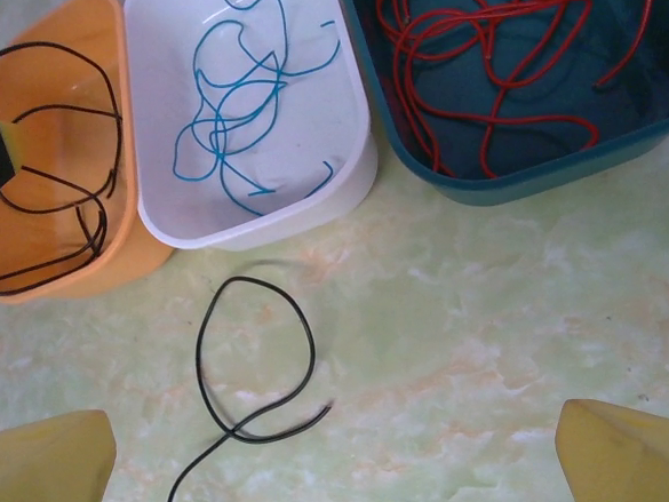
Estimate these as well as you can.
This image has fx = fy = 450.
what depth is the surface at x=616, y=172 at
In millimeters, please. 255 mm or so.
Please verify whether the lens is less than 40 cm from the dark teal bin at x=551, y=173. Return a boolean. True
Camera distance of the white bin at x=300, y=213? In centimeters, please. That's 25.0 cm.
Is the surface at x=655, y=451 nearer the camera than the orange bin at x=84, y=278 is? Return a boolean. True
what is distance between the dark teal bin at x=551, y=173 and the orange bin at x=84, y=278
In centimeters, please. Just about 28.9 cm.
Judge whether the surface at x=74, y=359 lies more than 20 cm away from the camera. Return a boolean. True
